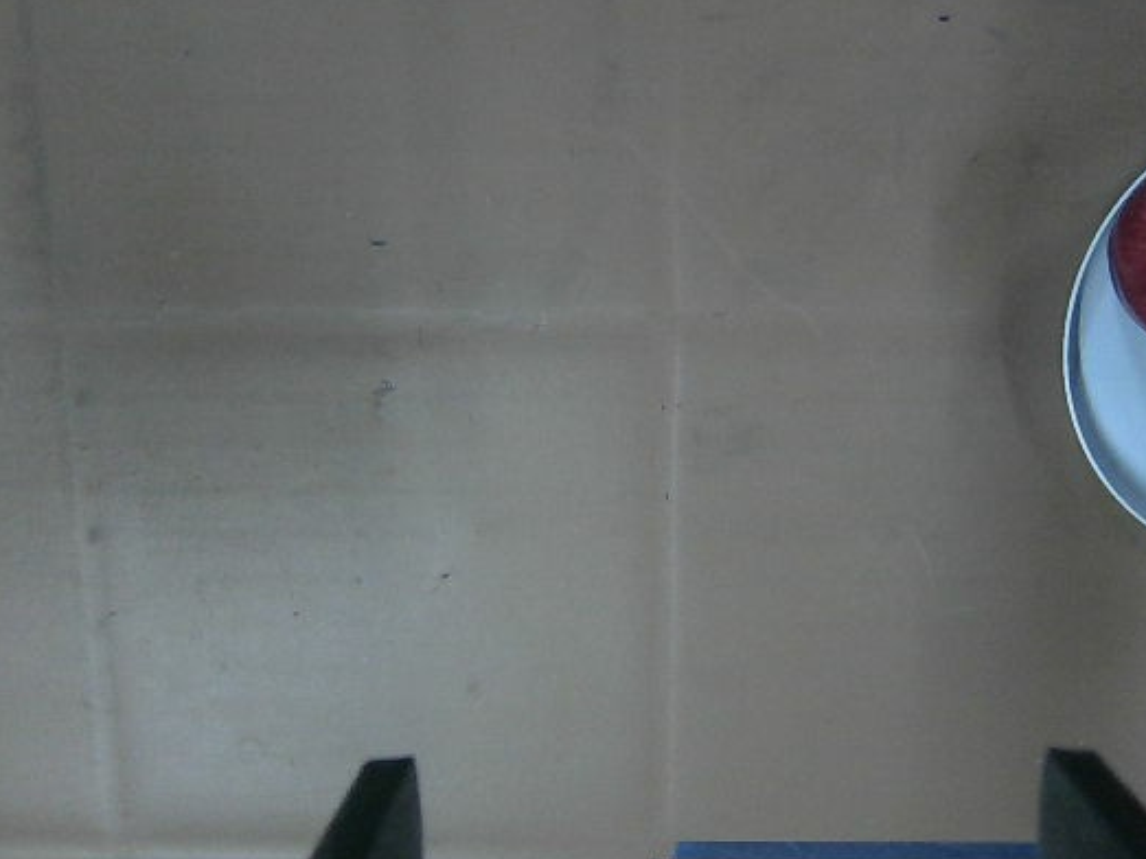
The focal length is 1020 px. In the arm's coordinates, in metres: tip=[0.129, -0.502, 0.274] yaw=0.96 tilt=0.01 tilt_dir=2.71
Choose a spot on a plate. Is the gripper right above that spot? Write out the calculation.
Plate: at (1129, 384)
Where the gripper would land: (680, 485)
Error right in the picture ≈ 0.180 m
Error up in the picture ≈ 0.039 m
Picture right, in the arm's axes = (cos(yaw), sin(yaw)) = (cos(0.96), sin(0.96)) = (0.574, 0.819)
Picture up, in the arm's axes = (-sin(yaw), cos(yaw)) = (-0.819, 0.574)
Move = error right × picture right + error up × picture up = 0.180 × (0.574, 0.819) + 0.039 × (-0.819, 0.574) = (0.071, 0.170) m
New position = tip + move = (0.129, -0.502) + (0.071, 0.170) = (0.200, -0.332) m
Length of the move = √(0.071² + 0.170²) = 0.184 m
Lined up (within 0.02 m)? 0.184 ≥ 0.02, so no
